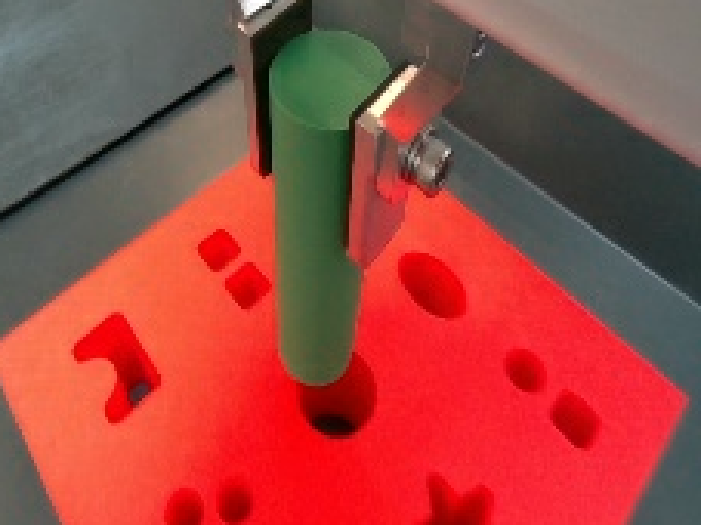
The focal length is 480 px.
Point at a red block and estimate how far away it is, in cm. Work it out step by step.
Pixel: (449, 508)
Edges: (20, 426), (674, 426)
Apparent span = 674 - 20 = 654 px
Physical span ≈ 28.0 cm
Depth = focal length * physical span / apparent span = 480 * 28.0 / 654 = 20.6 cm
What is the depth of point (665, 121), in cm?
6.4
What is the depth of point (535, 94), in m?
0.328
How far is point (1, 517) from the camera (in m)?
0.234
